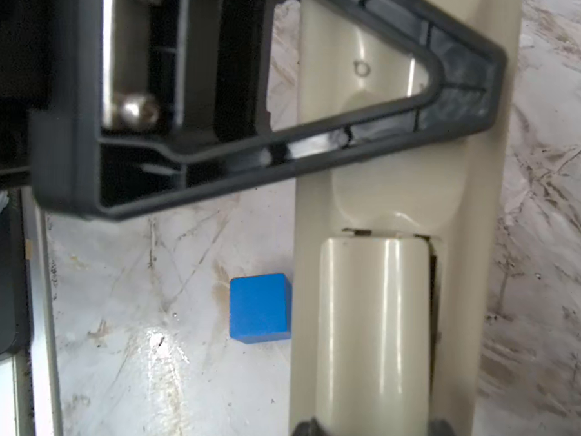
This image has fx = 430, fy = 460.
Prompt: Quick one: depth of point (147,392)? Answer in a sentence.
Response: The estimated depth of point (147,392) from the camera is 0.267 metres.

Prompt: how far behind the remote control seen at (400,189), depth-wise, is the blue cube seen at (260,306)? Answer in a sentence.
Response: The blue cube seen at (260,306) is more remote from the camera than the remote control seen at (400,189) by 0.149 metres.

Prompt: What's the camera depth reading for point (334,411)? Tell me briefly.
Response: Point (334,411) is at a depth of 0.090 metres.

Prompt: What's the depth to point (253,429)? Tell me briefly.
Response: The z-distance from the camera to point (253,429) is 0.251 metres.

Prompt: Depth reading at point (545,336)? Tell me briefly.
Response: Measured from the camera, point (545,336) is 0.238 metres away.

